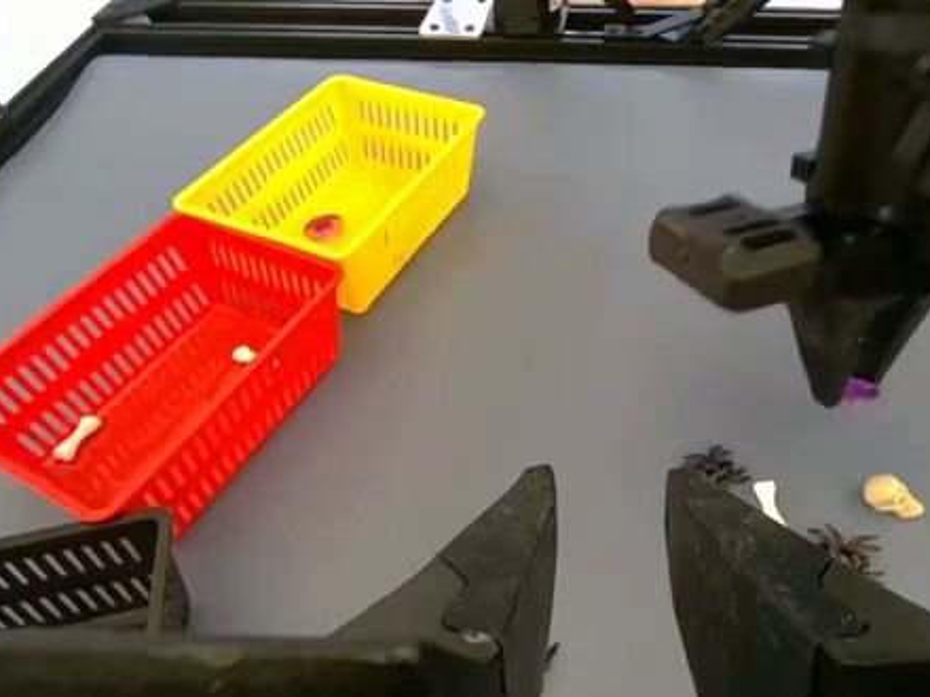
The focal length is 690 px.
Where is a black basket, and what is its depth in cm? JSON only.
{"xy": [77, 573], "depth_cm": 26.0}
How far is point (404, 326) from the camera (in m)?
0.380
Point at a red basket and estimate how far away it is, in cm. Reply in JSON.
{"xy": [123, 358], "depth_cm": 35.2}
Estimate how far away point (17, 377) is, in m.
0.310
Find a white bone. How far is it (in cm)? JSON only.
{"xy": [89, 423], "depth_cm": 33.6}
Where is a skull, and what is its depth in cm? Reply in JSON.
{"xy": [888, 497], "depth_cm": 29.5}
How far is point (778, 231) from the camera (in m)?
0.227
